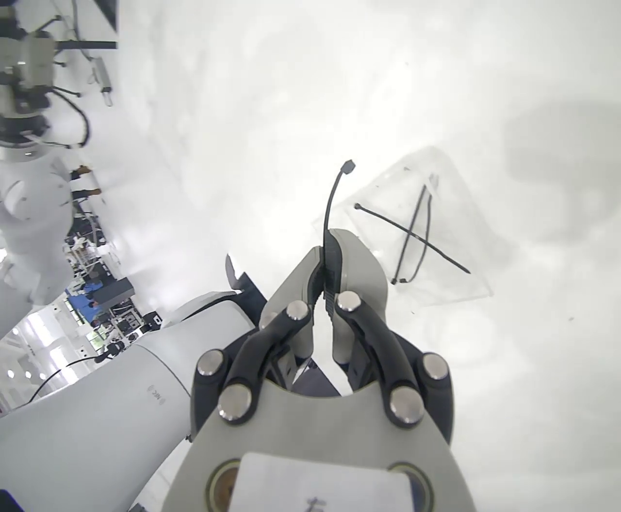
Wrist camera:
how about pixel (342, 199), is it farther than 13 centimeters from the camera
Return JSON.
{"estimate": true}
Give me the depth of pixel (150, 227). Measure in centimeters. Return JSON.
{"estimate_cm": 270}
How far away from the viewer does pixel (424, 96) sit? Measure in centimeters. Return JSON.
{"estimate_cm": 14}
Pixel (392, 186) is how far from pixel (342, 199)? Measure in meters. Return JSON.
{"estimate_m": 0.04}
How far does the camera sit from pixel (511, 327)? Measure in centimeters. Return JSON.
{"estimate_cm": 17}
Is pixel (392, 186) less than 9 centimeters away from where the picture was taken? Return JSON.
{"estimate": false}
